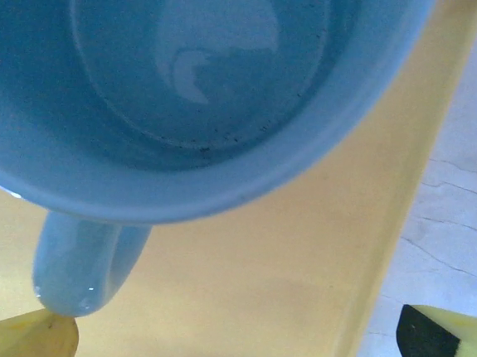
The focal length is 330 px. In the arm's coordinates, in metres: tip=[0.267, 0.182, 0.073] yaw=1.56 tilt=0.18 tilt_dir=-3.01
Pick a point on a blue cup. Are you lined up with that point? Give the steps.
Blue cup: at (130, 116)
Where the gripper would land: (240, 242)
Gap right in the picture ≈ -0.043 m
Gap up in the picture ≈ 0.057 m
Picture right, in the arm's axes = (cos(yaw), sin(yaw)) = (cos(1.56), sin(1.56)) = (0.011, 1.000)
Picture up, in the arm's axes = (-sin(yaw), cos(yaw)) = (-1.000, 0.011)
Move = gap right × picture right + gap up × picture up = -0.043 × (0.011, 1.000) + 0.057 × (-1.000, 0.011) = (-0.057, -0.042) m
New position = tip + move = (0.267, 0.182) + (-0.057, -0.042) = (0.210, 0.140) m
Distance to move = √((-0.057)² + (-0.042)²) = 0.071 m
Lined up (within 0.02 m)? 0.071 ≥ 0.02, so no
